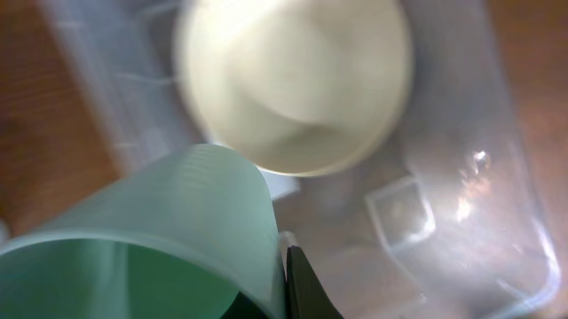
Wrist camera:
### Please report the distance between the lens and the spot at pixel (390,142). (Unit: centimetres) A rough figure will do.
35 cm

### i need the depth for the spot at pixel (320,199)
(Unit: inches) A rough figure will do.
14 in

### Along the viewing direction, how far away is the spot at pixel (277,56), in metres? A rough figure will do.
0.30 m

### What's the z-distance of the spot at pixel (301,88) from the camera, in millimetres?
309 mm

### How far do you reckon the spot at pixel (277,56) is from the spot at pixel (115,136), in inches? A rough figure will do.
8 in

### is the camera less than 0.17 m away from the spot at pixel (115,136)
Nope

